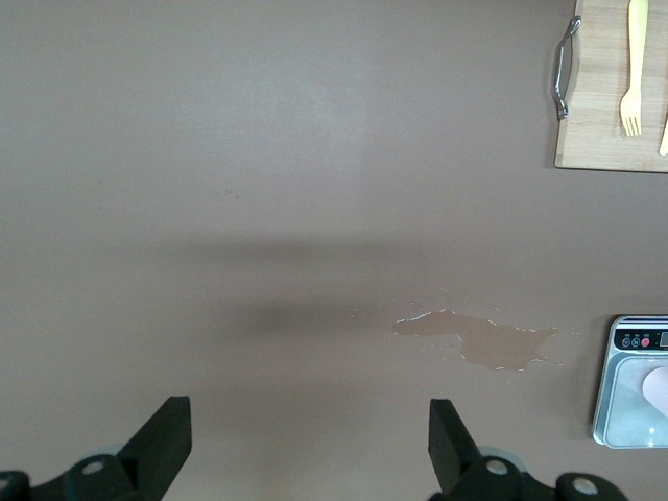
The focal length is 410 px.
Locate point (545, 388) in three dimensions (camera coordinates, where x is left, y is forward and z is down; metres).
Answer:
(-0.308, 0.594, 0.198)

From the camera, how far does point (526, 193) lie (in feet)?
1.74

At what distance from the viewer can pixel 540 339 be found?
1.893 feet

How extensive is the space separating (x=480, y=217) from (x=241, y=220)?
31.0cm

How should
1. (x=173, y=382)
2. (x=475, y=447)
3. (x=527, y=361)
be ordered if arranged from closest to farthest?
(x=475, y=447) → (x=173, y=382) → (x=527, y=361)

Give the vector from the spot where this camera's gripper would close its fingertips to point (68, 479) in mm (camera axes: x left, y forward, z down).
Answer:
(56, -65, -7)

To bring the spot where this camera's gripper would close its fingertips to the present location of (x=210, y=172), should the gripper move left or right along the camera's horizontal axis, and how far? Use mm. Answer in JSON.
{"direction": "left", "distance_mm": 144}

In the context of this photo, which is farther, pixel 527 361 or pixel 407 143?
pixel 527 361

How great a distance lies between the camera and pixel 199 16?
0.45 metres

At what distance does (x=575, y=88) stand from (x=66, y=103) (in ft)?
2.01

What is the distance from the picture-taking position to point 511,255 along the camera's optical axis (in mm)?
547

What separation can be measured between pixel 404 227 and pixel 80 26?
0.44 meters

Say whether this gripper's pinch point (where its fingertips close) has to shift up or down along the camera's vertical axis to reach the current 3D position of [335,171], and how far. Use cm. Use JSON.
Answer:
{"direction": "up", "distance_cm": 16.6}

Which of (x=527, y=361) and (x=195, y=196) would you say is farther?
(x=527, y=361)

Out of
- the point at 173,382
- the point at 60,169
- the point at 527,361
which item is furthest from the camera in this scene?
the point at 527,361

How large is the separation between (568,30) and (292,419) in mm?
617

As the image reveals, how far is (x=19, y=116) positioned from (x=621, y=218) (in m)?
0.77

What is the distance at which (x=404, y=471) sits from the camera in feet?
1.98

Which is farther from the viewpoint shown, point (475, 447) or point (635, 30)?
point (635, 30)

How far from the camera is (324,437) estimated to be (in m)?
0.58

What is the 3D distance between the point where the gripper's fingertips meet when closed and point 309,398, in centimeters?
42.4

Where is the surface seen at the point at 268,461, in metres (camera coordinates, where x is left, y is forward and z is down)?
(0.099, 0.580, 0.298)

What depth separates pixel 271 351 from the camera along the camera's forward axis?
54.5 centimetres

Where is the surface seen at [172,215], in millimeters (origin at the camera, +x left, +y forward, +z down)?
(203, 497, -49)

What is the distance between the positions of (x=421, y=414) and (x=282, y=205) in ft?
1.18

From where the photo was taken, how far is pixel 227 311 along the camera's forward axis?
0.53 meters

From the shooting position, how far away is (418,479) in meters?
0.61
